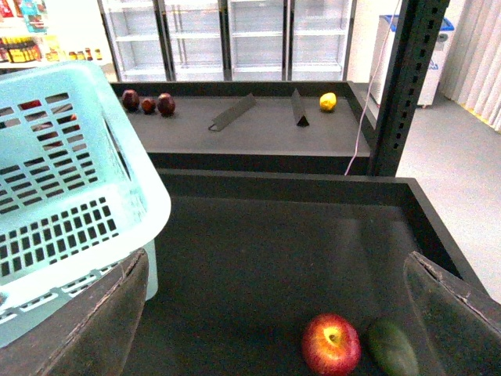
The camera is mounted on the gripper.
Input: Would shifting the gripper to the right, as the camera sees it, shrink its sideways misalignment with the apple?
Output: Yes.
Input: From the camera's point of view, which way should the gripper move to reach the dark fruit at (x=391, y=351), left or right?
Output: Right.
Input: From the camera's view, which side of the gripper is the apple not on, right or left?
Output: Left.
